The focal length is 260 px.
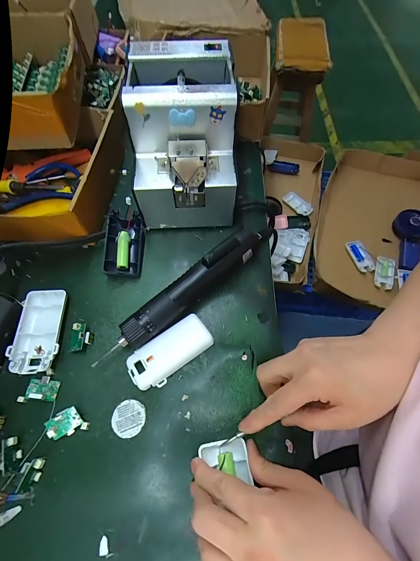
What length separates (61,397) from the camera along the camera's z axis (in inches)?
10.99

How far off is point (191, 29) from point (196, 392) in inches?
23.59

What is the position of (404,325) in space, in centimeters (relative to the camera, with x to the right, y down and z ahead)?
(17.8, 4.2, 24.2)

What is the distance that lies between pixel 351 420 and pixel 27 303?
35.7cm

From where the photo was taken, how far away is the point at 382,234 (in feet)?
2.82

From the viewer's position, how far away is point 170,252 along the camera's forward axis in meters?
0.36

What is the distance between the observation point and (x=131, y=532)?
23.2cm

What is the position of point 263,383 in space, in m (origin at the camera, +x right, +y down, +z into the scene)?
(0.052, 0.099, 0.255)

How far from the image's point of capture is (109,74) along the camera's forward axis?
1.520 ft

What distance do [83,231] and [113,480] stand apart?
275 millimetres

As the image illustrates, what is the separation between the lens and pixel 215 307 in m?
0.32

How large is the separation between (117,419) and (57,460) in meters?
0.06

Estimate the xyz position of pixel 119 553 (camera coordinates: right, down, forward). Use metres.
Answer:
(-0.078, 0.234, 0.227)

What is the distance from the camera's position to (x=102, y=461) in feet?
0.83

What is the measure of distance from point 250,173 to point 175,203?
0.552 feet

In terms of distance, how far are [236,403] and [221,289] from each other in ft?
0.43

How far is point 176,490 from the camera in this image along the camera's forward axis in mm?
244

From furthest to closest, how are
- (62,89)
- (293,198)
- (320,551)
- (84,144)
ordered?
(293,198)
(84,144)
(62,89)
(320,551)

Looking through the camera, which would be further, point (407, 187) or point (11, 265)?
point (407, 187)

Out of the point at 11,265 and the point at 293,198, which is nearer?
the point at 11,265

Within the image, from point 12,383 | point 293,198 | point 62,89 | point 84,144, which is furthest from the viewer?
point 293,198

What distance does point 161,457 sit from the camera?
0.25m

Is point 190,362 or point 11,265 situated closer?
point 190,362
